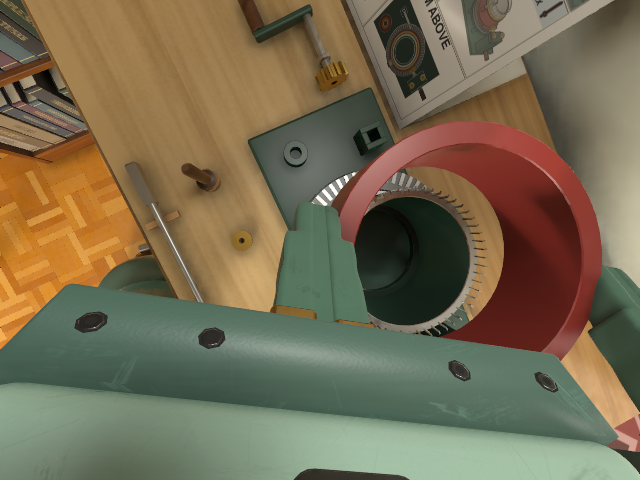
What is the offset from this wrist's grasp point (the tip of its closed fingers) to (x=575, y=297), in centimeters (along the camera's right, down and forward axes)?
(13.1, 3.8, 0.2)

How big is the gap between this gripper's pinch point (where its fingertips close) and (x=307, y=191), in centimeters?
22.4

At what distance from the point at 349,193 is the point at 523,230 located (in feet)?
0.40

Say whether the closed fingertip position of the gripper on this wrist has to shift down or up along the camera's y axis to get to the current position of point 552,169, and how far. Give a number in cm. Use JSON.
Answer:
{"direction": "up", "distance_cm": 2.5}

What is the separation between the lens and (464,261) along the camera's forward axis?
253 mm

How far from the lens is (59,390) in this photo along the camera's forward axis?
45 mm

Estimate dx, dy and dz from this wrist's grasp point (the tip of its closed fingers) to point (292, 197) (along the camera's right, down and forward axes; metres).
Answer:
(-0.030, -0.042, 0.217)

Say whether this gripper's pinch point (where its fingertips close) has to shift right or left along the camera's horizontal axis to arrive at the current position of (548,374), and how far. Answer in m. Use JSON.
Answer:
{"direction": "right", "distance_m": 0.054}

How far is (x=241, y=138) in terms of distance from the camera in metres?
0.37

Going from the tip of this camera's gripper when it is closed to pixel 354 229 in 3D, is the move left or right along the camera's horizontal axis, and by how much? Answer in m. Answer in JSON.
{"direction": "right", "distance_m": 0.019}

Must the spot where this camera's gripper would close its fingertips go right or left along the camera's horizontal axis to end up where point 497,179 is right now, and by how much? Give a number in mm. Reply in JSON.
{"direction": "right", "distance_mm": 107}

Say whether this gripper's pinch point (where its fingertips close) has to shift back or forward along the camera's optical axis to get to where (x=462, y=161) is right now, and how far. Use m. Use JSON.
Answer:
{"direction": "forward", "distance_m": 0.026}

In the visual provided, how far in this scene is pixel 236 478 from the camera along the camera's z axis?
0.04 m

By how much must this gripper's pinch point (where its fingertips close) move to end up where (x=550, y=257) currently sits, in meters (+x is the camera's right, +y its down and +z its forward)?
(0.131, 0.019, 0.020)

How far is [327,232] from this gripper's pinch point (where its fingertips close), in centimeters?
2.8

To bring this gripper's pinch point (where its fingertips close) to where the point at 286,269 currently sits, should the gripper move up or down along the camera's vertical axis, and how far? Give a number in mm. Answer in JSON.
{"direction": "down", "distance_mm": 19}

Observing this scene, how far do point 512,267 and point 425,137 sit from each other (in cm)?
11.7

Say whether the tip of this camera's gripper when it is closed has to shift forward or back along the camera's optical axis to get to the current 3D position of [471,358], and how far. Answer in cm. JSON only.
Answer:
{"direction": "back", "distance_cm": 8.5}

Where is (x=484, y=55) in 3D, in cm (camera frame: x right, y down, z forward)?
(15.8, -17.8, 29.7)
